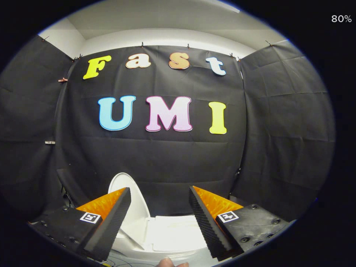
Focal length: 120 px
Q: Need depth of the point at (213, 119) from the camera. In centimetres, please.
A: I'd estimate 102.0 cm.
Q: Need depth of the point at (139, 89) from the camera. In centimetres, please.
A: I'd estimate 91.6 cm.
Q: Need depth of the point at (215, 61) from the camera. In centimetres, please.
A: I'd estimate 107.4 cm.
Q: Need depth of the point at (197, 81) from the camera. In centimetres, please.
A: I'd estimate 101.9 cm.
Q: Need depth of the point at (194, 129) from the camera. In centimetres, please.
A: I'd estimate 98.0 cm.
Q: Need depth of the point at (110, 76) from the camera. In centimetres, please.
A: I'd estimate 87.3 cm.
